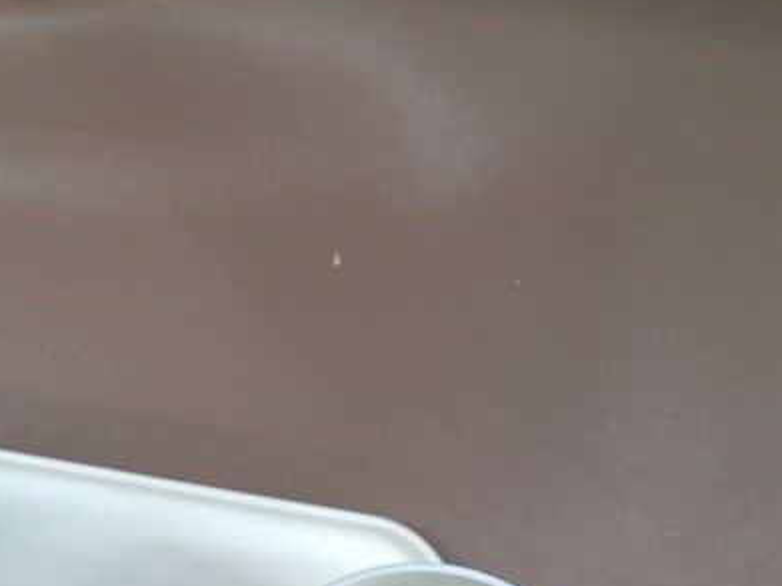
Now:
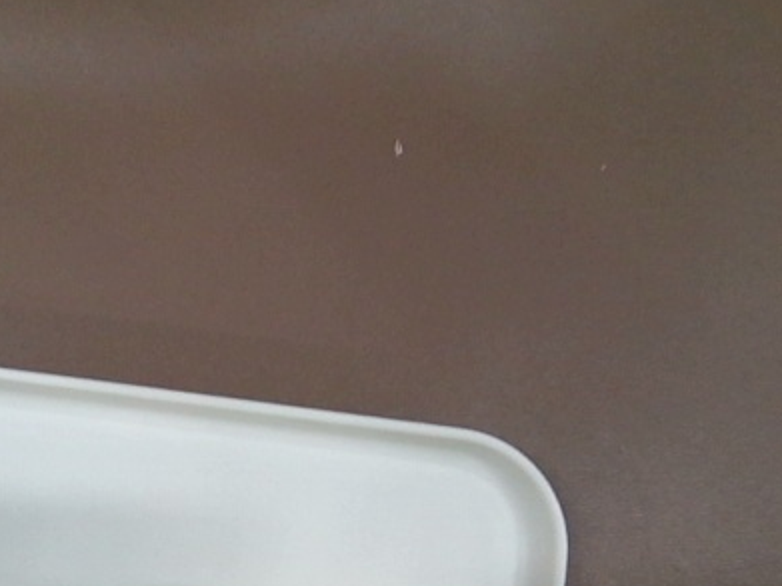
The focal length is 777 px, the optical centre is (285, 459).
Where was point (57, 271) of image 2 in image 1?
[37, 359]
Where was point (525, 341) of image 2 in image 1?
[439, 434]
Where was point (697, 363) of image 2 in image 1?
[593, 459]
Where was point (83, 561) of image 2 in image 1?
out of view
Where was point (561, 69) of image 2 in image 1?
[485, 191]
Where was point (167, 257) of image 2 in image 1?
[131, 350]
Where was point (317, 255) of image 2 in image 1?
[260, 352]
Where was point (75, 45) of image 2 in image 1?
[62, 162]
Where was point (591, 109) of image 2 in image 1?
[510, 227]
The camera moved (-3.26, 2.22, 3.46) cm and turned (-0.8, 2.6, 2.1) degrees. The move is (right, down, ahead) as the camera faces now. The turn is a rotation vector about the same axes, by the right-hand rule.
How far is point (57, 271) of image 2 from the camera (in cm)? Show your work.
Same point in image 1: (37, 359)
Lens distortion: small
With the camera's turn undone = (37, 359) rotated by (0.8, -2.6, -2.1) degrees = (-7, 356)
Shift in y = 356 - 271 = 85 px
Pixels from centre = 356 - 459 = -103 px
Depth = (focal length * move down - pixels from centre * move ahead) / shift = (777 * 2.22 - (-103) * 3.46) / 85 = (1724.94 - (-356.38)) / 85 = 2081.32 / 85 = 24.5 cm
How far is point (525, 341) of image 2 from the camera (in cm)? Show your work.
Same point in image 1: (439, 434)
Lens distortion: small
With the camera's turn undone = (439, 434) rotated by (0.8, -2.6, -2.1) degrees = (402, 418)
Shift in x = 402 - 525 = -123 px
Pixels from centre = 402 - 285 = 117 px
Depth = (focal length * move right - pixels from centre * move ahead) / shift = (777 * (-3.26) - 117 * 3.46) / (-123) = (-2533.02 - 404.82) / (-123) = -2937.84 / (-123) = 23.9 cm
